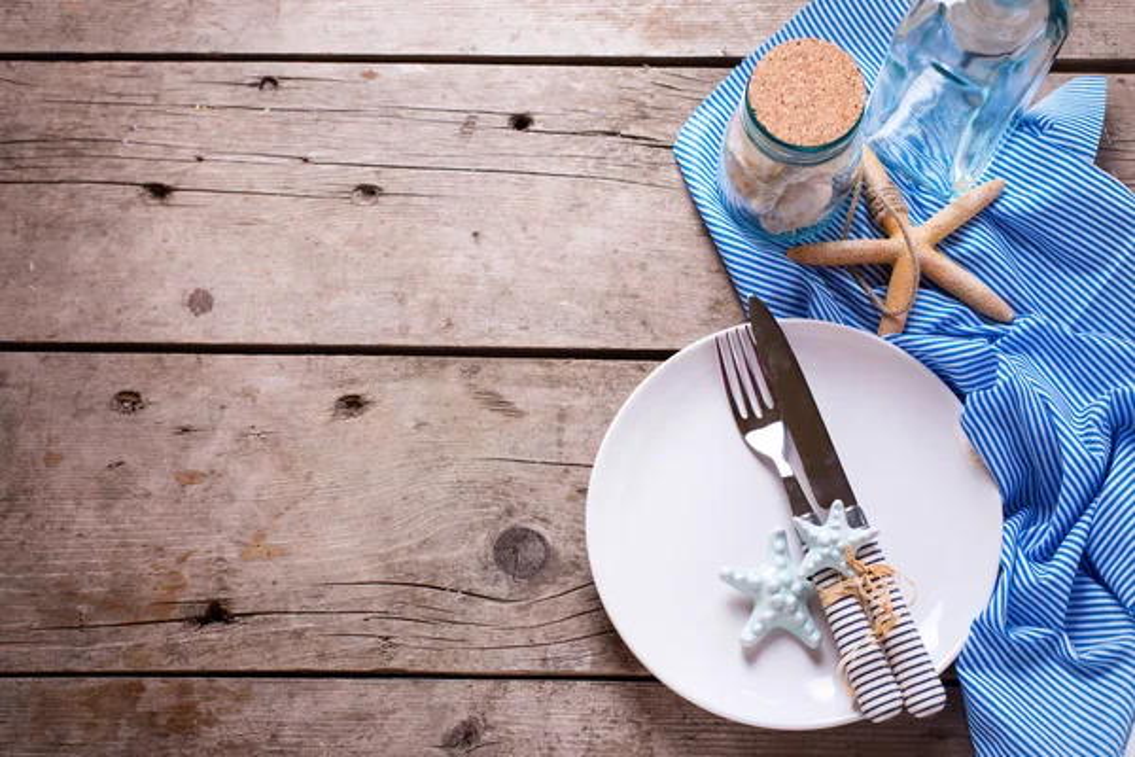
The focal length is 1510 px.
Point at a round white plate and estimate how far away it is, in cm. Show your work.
Pixel: (738, 502)
Opposite edges: (598, 585), (977, 457)
Size in pixels = sqrt((977 - 598)^2 + (585 - 457)^2) = 400 px
True size: about 20.1 cm
Distance from the camera = focal length * true size / size in pixels = 1510 * 20.1 / 400 = 75.9 cm
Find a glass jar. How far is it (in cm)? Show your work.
Pixel: (793, 142)
Opposite edges: (767, 233), (825, 42)
Size in pixels = sqrt((825 - 767)^2 + (233 - 42)^2) = 200 px
True size: about 9.6 cm
Distance from the camera = focal length * true size / size in pixels = 1510 * 9.6 / 200 = 72.5 cm
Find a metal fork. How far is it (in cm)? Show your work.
Pixel: (772, 449)
Opposite edges: (727, 332), (890, 718)
Size in pixels = sqrt((890 - 727)^2 + (718 - 332)^2) = 419 px
True size: about 20.0 cm
Distance from the camera = focal length * true size / size in pixels = 1510 * 20.0 / 419 = 72.1 cm
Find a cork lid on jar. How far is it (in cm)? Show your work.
Pixel: (806, 93)
Opposite edges: (750, 88), (865, 99)
Size in pixels = sqrt((865 - 750)^2 + (99 - 88)^2) = 116 px
True size: about 5.5 cm
Distance from the camera = focal length * true size / size in pixels = 1510 * 5.5 / 116 = 71.6 cm
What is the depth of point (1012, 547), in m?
0.753
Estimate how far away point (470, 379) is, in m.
0.813
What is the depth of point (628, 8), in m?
0.847
